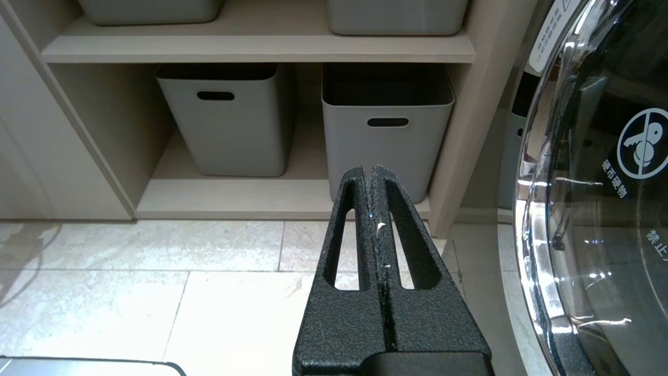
Is it point <508, 225> or point <72, 229> that's closer to the camera? Answer: point <508, 225>
Say the depth of point <122, 356>. [cm] Answer: 70.9 cm
What depth does the camera see point <537, 62> at? [cm] Answer: 40.4 cm
Checking: how far is point <192, 345> from my camera right now? [cm] Answer: 72.7 cm
For point <80, 142> and point <199, 261>, whose distance to the camera is larger? Answer: point <199, 261>
So how far is point <537, 62> from point <192, 345>? [cm] Answer: 74.1 cm
